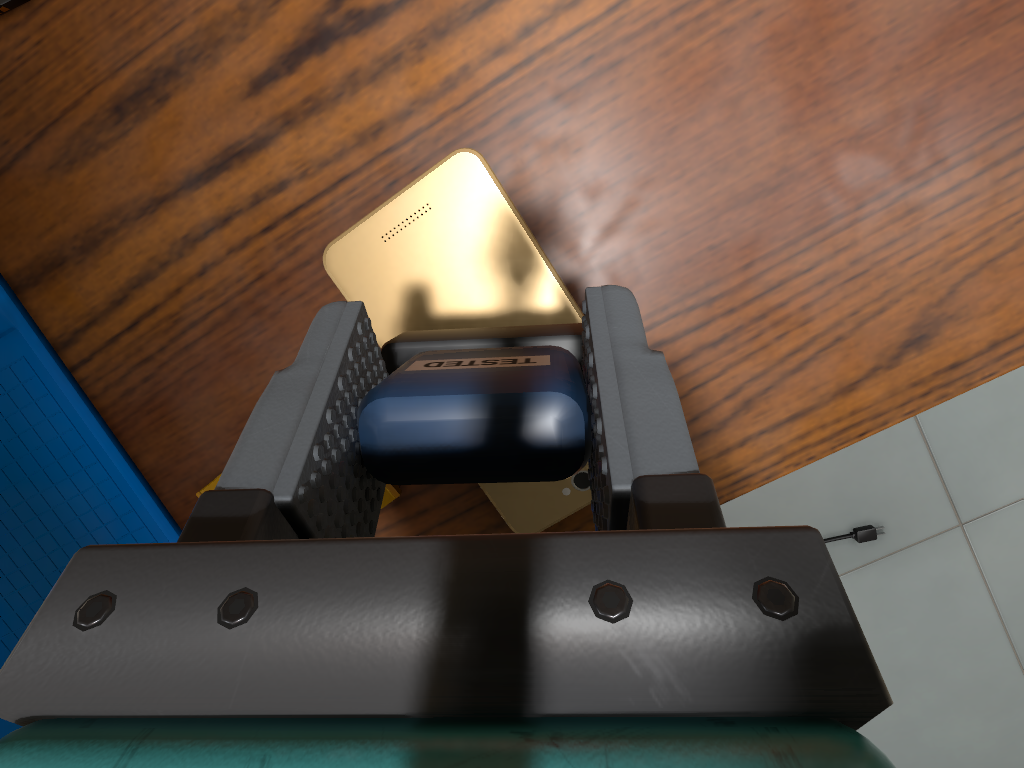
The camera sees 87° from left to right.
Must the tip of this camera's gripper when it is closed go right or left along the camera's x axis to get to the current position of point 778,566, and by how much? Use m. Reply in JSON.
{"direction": "right", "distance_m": 0.037}

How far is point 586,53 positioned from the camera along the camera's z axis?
198 mm

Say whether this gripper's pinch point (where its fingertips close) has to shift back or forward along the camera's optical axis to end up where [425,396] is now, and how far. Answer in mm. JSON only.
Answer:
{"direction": "back", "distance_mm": 26}

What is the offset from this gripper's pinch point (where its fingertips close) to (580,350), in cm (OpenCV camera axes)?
(2.5, -0.2, 1.0)

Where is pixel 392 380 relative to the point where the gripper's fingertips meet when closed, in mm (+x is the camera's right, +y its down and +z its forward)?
(-18, 6, -19)

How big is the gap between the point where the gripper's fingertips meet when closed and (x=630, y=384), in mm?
48

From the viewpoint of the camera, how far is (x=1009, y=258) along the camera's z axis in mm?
206

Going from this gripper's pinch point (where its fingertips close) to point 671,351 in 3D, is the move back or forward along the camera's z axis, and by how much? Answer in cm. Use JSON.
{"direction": "forward", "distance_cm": 9.1}

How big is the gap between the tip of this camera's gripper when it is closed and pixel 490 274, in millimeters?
91

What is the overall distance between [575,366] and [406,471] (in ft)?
0.152

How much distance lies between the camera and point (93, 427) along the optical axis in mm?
241

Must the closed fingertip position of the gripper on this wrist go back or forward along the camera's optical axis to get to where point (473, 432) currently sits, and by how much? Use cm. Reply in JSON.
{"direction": "back", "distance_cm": 2.7}

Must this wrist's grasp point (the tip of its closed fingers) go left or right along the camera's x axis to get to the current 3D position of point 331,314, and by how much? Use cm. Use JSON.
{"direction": "left", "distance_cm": 3.1}

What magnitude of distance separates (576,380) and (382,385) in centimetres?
3.9

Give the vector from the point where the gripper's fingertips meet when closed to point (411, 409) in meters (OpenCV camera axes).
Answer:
(-0.012, 0.011, -0.026)

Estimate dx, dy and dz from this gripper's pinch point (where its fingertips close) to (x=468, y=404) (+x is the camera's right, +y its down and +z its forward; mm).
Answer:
(-1, 10, -27)

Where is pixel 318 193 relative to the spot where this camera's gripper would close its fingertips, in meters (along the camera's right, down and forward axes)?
(-0.070, -0.069, 0.084)

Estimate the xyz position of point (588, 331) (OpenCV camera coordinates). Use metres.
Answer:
(0.015, -0.011, 0.109)

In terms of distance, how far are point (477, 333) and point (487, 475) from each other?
0.053m

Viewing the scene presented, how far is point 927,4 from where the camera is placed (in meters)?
0.188
